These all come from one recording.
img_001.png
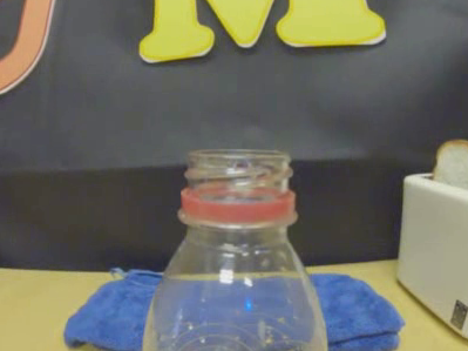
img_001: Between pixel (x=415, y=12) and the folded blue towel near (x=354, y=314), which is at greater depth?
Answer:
pixel (x=415, y=12)
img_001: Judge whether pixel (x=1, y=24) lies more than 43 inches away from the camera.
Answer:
No.
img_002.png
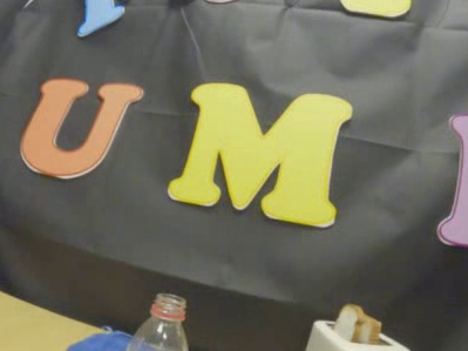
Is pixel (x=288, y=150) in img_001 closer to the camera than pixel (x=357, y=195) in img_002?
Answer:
Yes.
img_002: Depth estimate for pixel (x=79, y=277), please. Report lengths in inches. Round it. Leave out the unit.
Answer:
30
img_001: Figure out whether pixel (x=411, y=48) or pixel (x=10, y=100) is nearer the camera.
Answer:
pixel (x=411, y=48)
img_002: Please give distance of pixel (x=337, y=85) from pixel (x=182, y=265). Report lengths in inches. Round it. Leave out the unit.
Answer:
22
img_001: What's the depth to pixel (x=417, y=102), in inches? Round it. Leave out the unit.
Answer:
18
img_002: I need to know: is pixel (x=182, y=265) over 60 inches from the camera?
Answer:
No.
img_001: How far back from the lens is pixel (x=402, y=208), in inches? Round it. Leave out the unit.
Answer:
20
